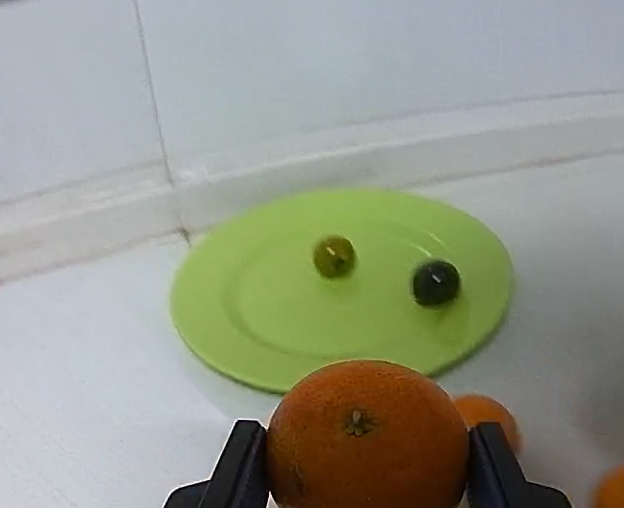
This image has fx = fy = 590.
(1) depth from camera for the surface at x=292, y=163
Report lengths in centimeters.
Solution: Maybe 47.2 centimetres.
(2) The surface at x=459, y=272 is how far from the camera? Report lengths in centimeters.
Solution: Around 37.1 centimetres.
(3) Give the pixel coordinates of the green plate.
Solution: x=269, y=351
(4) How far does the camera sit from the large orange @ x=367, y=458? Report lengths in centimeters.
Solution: I'd estimate 9.2 centimetres.
